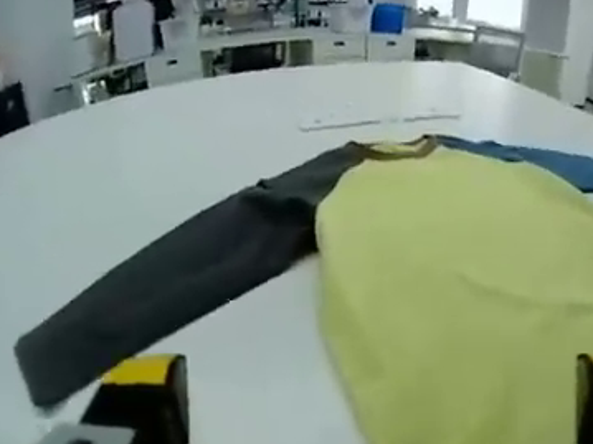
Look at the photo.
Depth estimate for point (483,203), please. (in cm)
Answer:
32.9 cm
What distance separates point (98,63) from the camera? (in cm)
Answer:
201.4 cm
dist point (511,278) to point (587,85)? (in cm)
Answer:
492.1 cm
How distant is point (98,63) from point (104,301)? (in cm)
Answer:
246.4 cm
